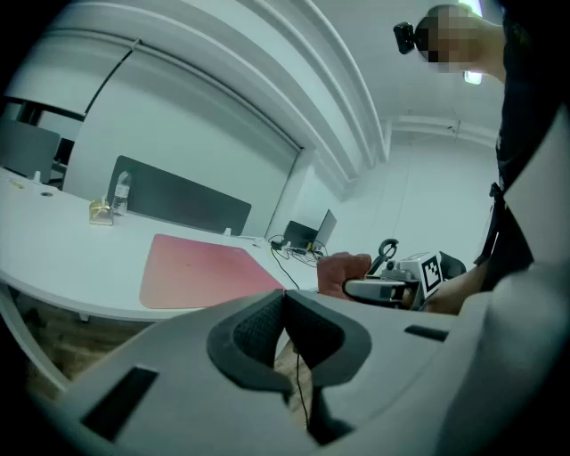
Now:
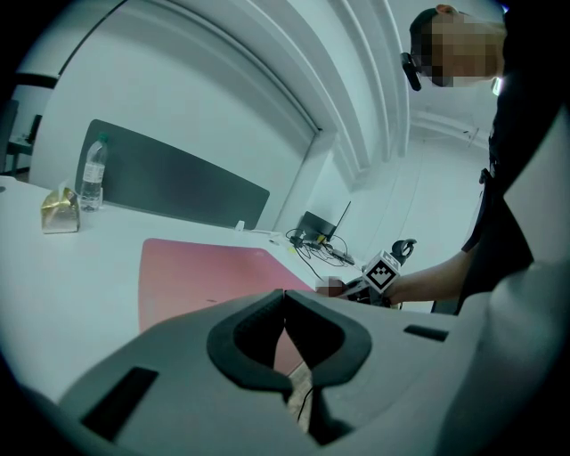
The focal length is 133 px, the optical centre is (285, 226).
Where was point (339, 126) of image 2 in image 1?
[318, 144]
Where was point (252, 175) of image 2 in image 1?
[241, 193]
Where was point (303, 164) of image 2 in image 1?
[288, 180]
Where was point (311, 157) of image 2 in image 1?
[294, 172]
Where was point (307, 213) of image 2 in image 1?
[291, 222]
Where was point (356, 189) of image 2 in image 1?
[347, 198]
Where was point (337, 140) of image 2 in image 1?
[316, 155]
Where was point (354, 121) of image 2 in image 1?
[332, 136]
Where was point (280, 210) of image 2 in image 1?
[270, 221]
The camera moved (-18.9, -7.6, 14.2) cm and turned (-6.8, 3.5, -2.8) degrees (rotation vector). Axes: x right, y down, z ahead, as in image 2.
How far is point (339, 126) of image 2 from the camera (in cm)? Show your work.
Match in image 1: (318, 144)
Lens distortion: too large to triangulate
Estimated depth ≈ 105.7 cm
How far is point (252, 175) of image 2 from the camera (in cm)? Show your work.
Match in image 1: (241, 193)
Lens distortion: small
With the camera's turn undone = (241, 193) rotated by (6.8, -3.5, 2.8) degrees = (232, 172)
Disparity in x = 232 - 252 = -20 px
Pixels from centre = 232 - 285 = -53 px
Depth = (focal length · move right - pixels from centre · move ahead) / disparity = (133 · (-18.9) - (-53) · 14.2) / (-20) = (-2513.7 - (-752.6)) / (-20) = -1761.1 / (-20) = 88.1 cm
